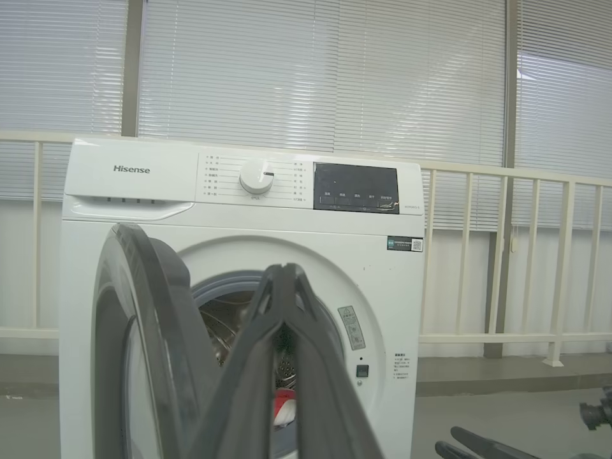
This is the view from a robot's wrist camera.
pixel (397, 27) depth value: 51.8 inches
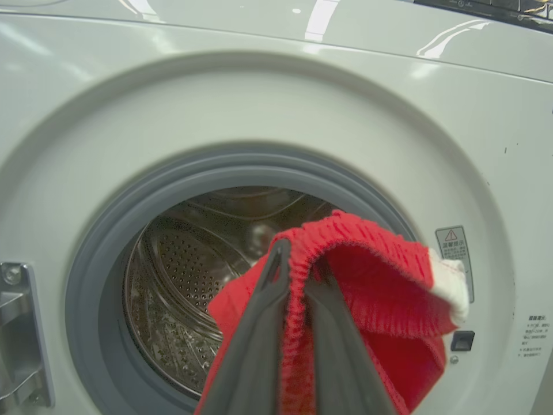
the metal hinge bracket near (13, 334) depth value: 8.7 inches
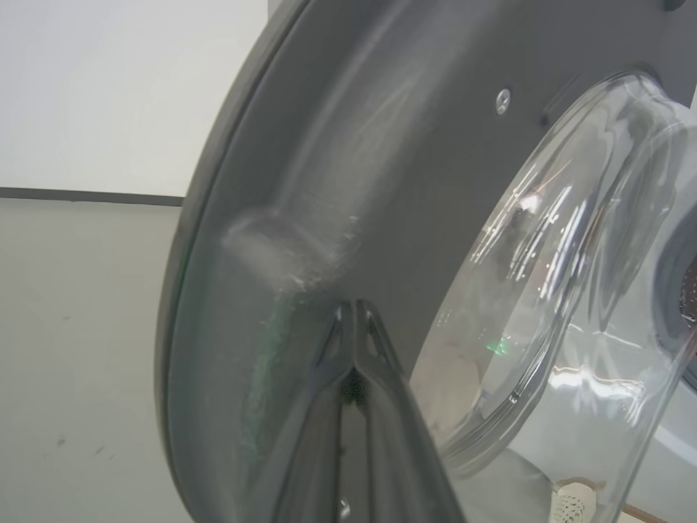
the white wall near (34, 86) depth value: 43.2 inches
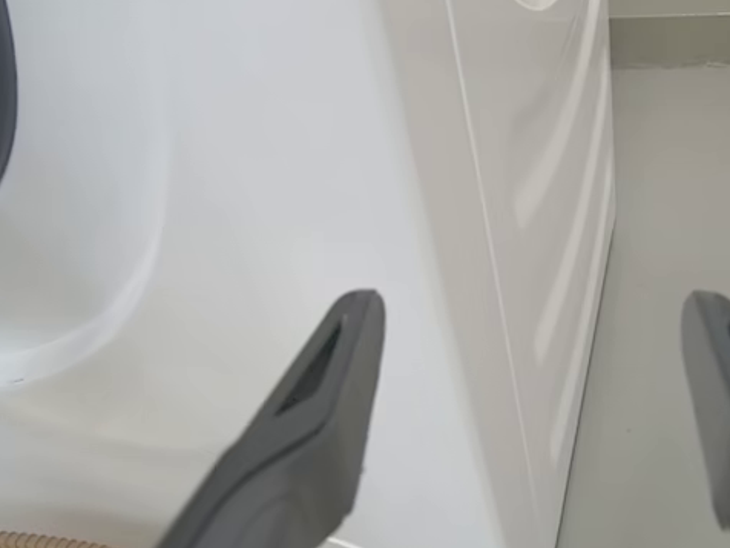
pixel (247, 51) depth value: 7.6 inches
